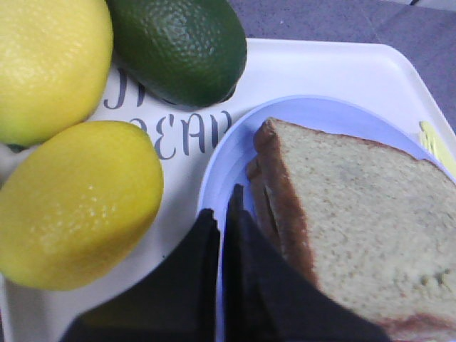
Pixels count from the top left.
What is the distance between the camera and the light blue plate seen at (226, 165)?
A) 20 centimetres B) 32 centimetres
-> A) 20 centimetres
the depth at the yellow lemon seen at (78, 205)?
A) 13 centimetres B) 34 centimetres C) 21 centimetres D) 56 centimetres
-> A) 13 centimetres
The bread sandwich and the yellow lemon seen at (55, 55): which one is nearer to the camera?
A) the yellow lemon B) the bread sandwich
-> A) the yellow lemon
